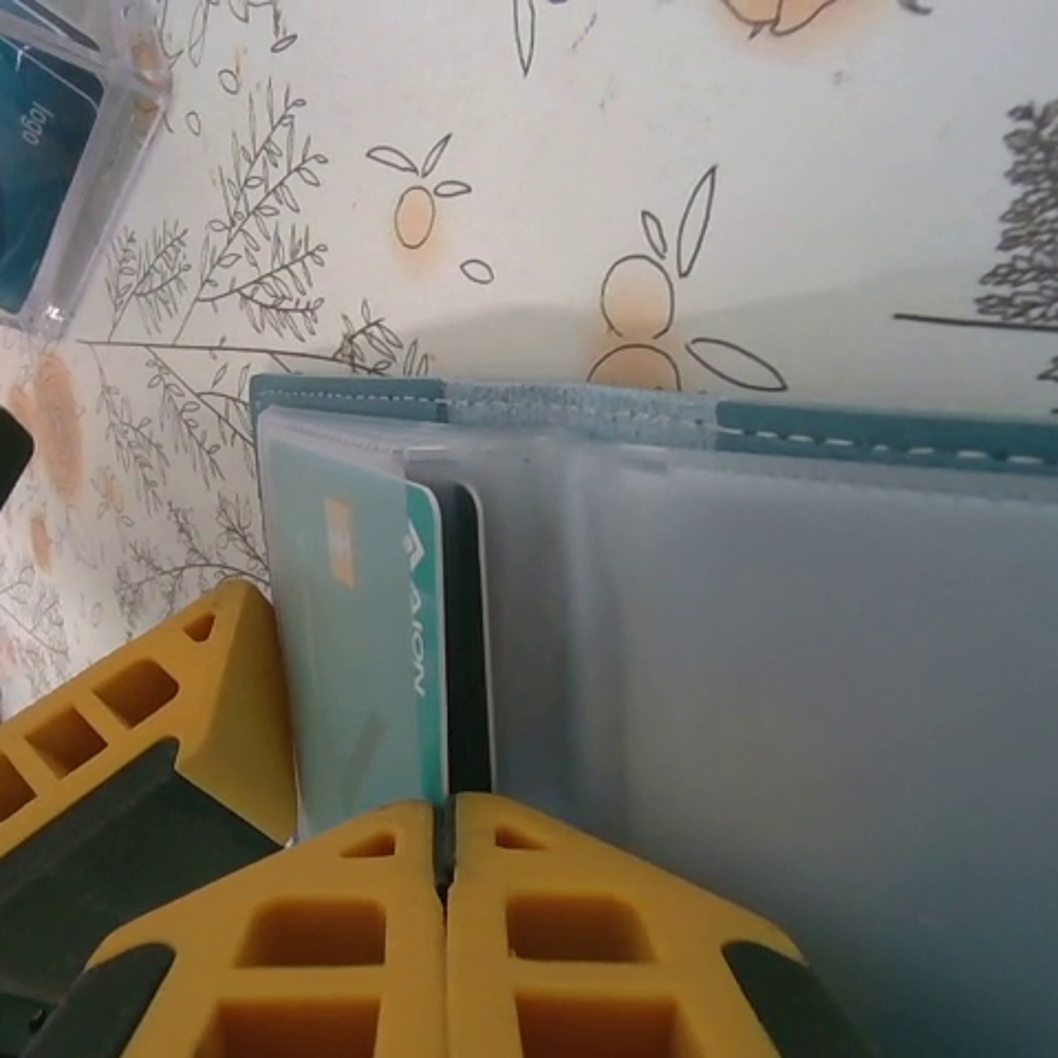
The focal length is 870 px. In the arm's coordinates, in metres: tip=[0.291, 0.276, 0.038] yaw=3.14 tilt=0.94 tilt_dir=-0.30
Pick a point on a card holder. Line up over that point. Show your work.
Card holder: at (836, 728)
Spot straight below the gripper: (542, 800)
Error right in the image ≈ 0.032 m
Error up in the image ≈ 0.020 m
Image right, in the arm's axes = (cos(yaw), sin(yaw)) = (cos(3.14), sin(3.14)) = (-1.000, 0.002)
Image up, in the arm's axes = (-sin(yaw), cos(yaw)) = (-0.002, -1.000)
Move = error right * image right + error up * image up = 0.032 * (-1.000, 0.002) + 0.020 * (-0.002, -1.000) = (-0.032, -0.020) m
New position = tip + move = (0.291, 0.276) + (-0.032, -0.020) = (0.259, 0.256) m
Distance to move = sqrt((-0.032)^2 + (-0.020)^2) = 0.038 m
Lined up before the move (within 0.02 m)? 0.038 >= 0.02, so no
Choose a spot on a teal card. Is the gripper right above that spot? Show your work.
Teal card: at (362, 640)
Spot straight below the gripper: (542, 800)
Error right in the image ≈ -0.024 m
Error up in the image ≈ 0.016 m
Image right, in the arm's axes = (cos(yaw), sin(yaw)) = (cos(3.14), sin(3.14)) = (-1.000, 0.002)
Image up, in the arm's axes = (-sin(yaw), cos(yaw)) = (-0.002, -1.000)
Move = error right * image right + error up * image up = -0.024 * (-1.000, 0.002) + 0.016 * (-0.002, -1.000) = (0.024, -0.016) m
New position = tip + move = (0.291, 0.276) + (0.024, -0.016) = (0.315, 0.260) m
Distance to move = sqrt(0.024^2 + (-0.016)^2) = 0.029 m
Lined up (within 0.02 m)? 0.029 >= 0.02, so no
